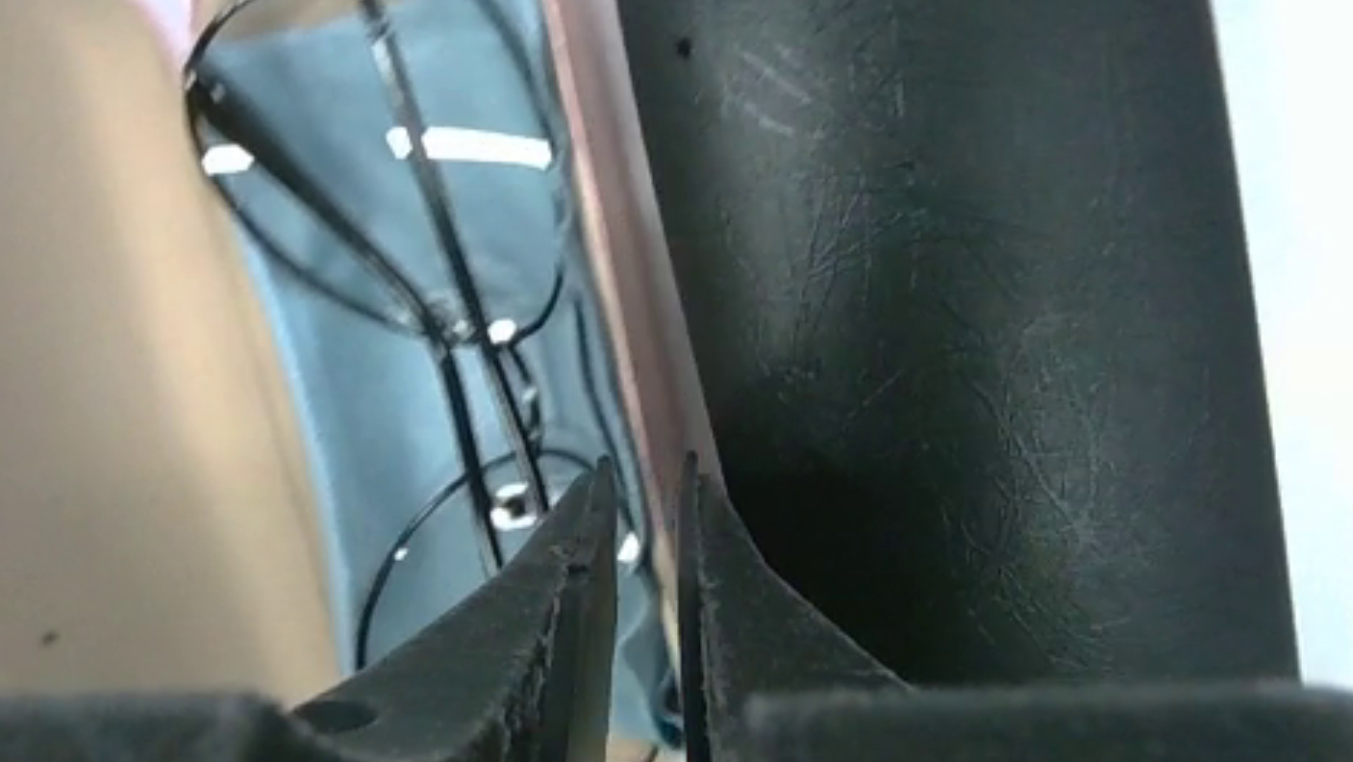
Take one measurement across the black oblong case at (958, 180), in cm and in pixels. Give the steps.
Physical size ≈ 6.0 cm
Edges: (666, 227), (1227, 137)
Size in pixels = √((1227 − 666)² + (227 − 137)²) = 568 px
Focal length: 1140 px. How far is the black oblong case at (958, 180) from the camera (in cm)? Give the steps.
Distance = focal length × physical size / size in pixels = 1140 × 6.0 / 568 = 12.0 cm
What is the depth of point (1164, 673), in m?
0.12
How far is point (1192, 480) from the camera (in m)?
0.12
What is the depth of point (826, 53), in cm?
11.6
